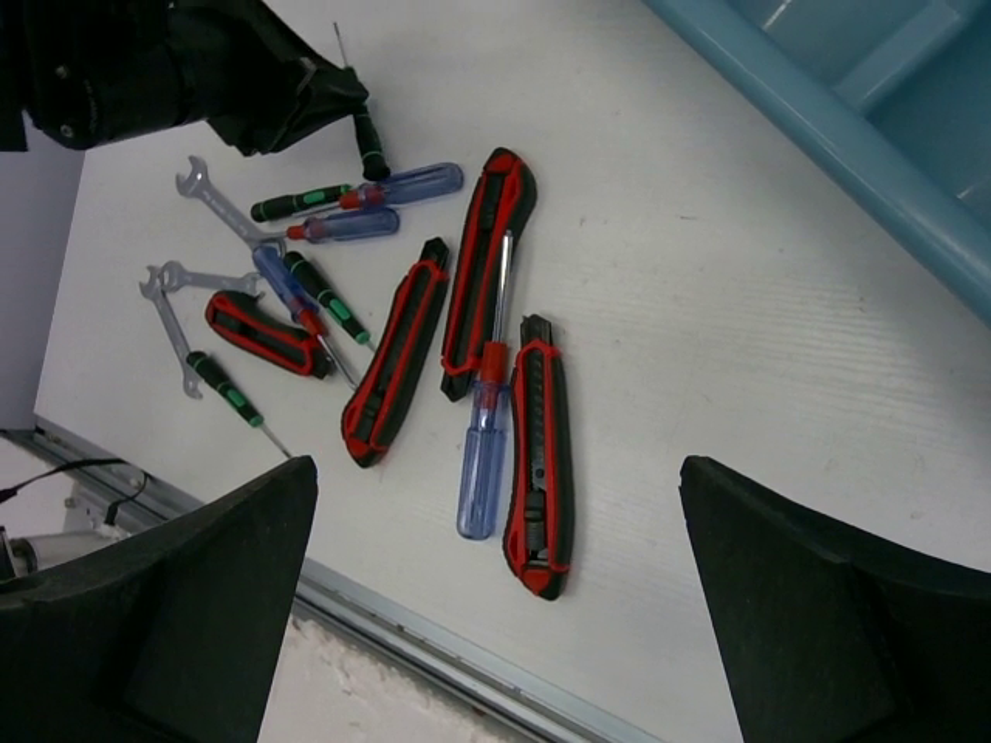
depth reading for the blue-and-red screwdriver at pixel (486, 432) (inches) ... 14.3
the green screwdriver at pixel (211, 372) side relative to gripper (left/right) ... left
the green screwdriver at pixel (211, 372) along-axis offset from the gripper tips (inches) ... 10.2
